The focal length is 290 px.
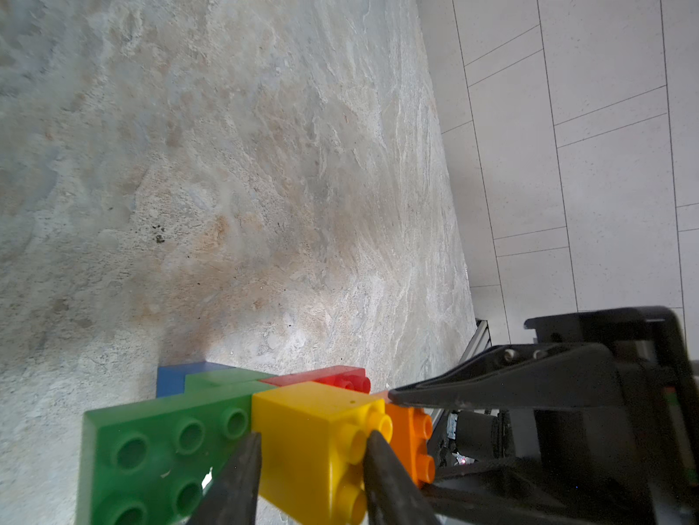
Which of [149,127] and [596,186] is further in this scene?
[596,186]

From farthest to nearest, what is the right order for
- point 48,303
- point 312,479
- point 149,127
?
point 149,127
point 48,303
point 312,479

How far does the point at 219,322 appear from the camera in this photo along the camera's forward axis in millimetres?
189

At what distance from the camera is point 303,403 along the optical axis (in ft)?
0.291

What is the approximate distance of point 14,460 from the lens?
0.343ft

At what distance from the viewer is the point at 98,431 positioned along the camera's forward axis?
0.063 meters

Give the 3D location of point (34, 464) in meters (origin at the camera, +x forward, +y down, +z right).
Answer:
(0.109, 0.084, -0.140)

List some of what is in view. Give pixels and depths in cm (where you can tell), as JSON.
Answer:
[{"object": "blue brick", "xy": [171, 380]}, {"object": "long green brick", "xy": [160, 450], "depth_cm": 7.3}]

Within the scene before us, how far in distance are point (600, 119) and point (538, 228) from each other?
18.3 cm

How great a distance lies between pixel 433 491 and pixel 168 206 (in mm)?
199

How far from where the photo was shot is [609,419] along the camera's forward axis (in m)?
0.124

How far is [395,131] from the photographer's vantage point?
447 mm

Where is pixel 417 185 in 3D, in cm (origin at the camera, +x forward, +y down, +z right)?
(49.3, -11.3, 10.4)

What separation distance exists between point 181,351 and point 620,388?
209mm

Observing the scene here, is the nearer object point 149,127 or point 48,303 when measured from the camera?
point 48,303

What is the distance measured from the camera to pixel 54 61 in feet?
0.440

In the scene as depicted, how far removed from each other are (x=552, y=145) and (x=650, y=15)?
0.177 m

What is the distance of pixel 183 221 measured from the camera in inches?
6.99
